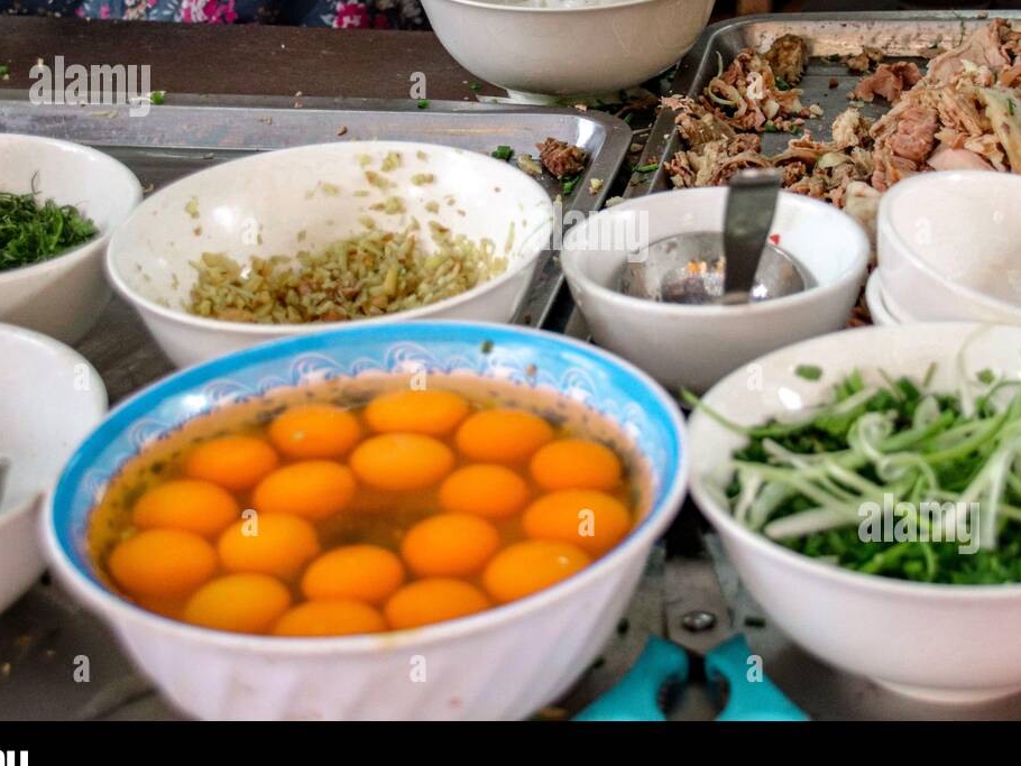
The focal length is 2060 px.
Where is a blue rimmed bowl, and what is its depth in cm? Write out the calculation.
Pixel: (396, 660)
Opposite edges: (67, 584), (684, 485)
Size in pixels = √((684 - 67)² + (584 - 485)²) = 625 px
Physical size ≈ 19.7 cm
Distance from the camera = focal length · physical size / size in pixels = 2060 · 19.7 / 625 = 64.9 cm
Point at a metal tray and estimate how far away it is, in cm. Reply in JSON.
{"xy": [827, 67], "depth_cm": 120.6}
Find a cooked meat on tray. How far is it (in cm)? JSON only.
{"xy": [946, 116], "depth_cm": 98.6}
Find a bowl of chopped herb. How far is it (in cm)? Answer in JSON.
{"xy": [960, 500], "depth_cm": 67.5}
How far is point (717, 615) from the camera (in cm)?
73.2
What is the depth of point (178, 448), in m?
0.733
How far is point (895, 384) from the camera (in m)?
0.741
